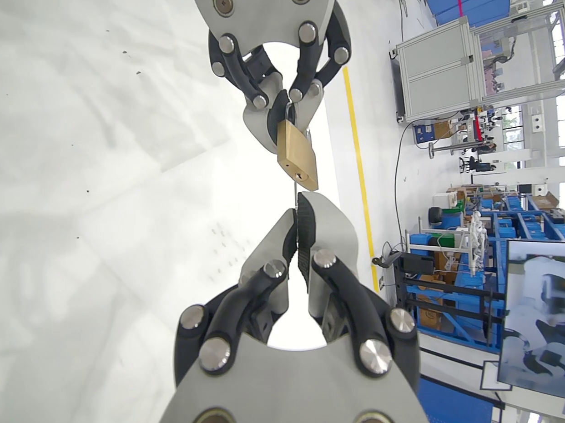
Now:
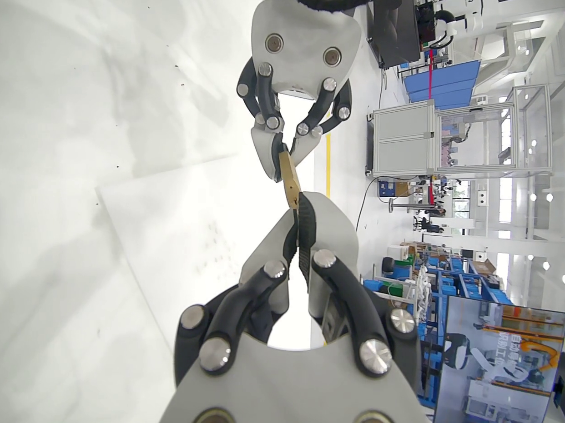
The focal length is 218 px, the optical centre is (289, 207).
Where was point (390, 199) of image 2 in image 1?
[430, 144]
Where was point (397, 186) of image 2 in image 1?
[436, 128]
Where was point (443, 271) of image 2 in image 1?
[499, 213]
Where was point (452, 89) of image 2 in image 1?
[485, 1]
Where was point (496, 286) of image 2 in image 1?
[561, 220]
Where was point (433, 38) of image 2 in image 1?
out of view
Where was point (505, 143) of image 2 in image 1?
[559, 54]
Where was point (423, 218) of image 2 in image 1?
[470, 158]
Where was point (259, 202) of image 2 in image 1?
[267, 188]
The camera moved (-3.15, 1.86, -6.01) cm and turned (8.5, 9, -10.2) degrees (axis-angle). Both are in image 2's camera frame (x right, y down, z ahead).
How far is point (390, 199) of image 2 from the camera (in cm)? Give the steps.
Match in image 1: (430, 144)
Lens distortion: small
With the camera's turn undone = (430, 144) rotated by (-8.5, -9, 10.2) degrees = (388, 202)
Parallax in y = 202 - 199 = 3 px, too small to triangulate
Depth: about 442.1 cm
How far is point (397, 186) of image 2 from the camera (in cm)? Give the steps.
Match in image 1: (436, 128)
Lens distortion: small
With the camera's turn undone = (436, 128) rotated by (-8.5, -9, 10.2) degrees = (394, 189)
Parallax in x = 394 - 397 = -3 px, too small to triangulate
Depth: about 353.6 cm
